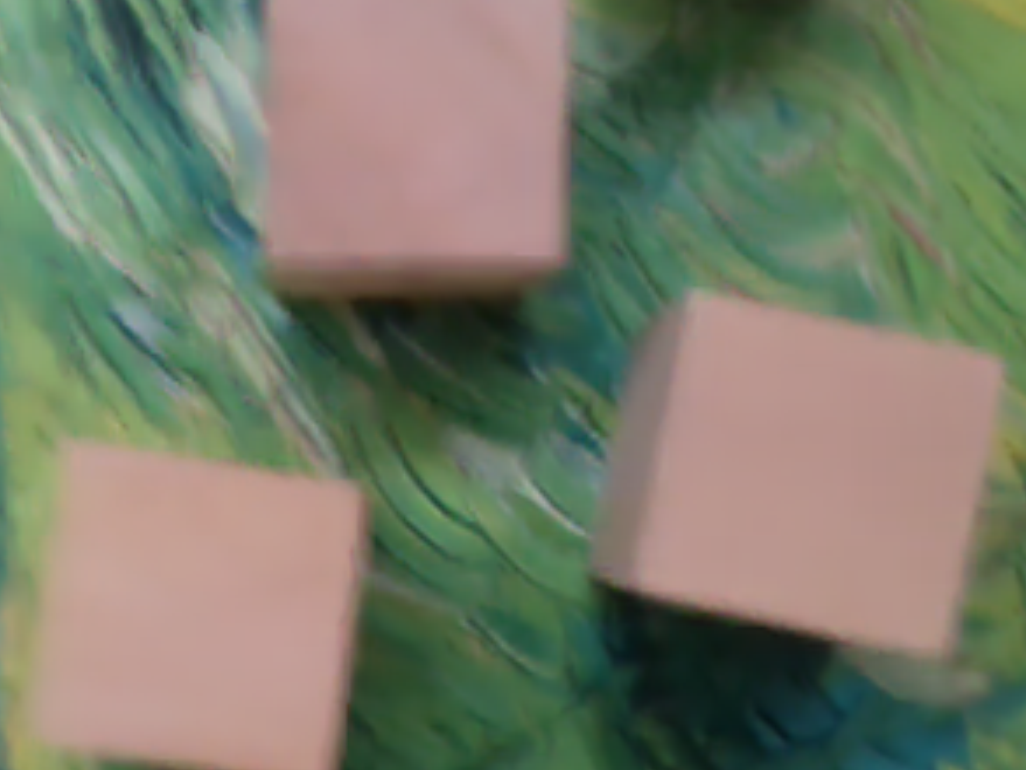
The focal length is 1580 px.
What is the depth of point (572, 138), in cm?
36.1
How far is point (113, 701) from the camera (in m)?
0.304
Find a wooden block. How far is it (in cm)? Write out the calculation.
Location: (418, 40)
Endpoints: (272, 123), (566, 126)
Size in the image = sqrt((566 - 272)^2 + (126 - 123)^2) = 294 px
Real size ≈ 5.6 cm
Depth = focal length * real size / size in the image = 1580 * 5.6 / 294 = 30.1 cm
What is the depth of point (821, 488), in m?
0.303
